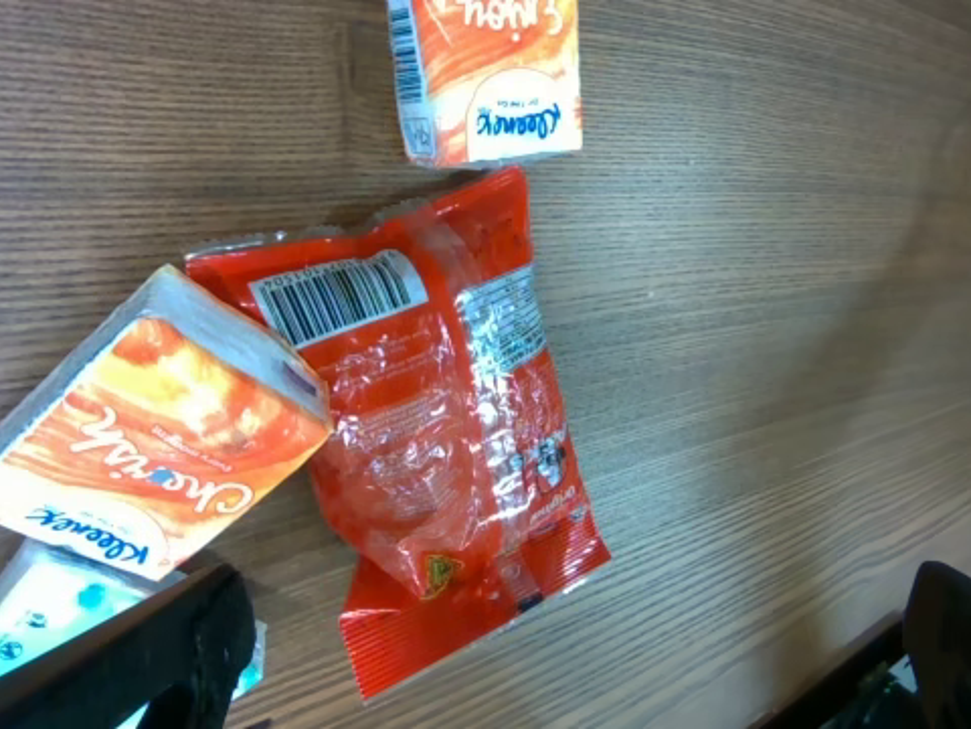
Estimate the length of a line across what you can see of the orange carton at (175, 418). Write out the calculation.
Actual size ≈ 7.1 cm
Endpoints: (50, 544), (263, 331)
Size in the image = √((263 - 50)² + (544 - 331)²) = 301 px
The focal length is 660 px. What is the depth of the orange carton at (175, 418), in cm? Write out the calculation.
Distance = focal length × actual size / size in the image = 660 × 7.1 / 301 = 15.6 cm
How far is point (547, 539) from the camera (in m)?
0.26
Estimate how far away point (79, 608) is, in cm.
16.1
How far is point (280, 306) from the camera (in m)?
0.17
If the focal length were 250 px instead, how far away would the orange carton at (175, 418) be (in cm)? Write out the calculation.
Distance = focal length × actual size / size in the image = 250 × 7.1 / 301 = 5.9 cm
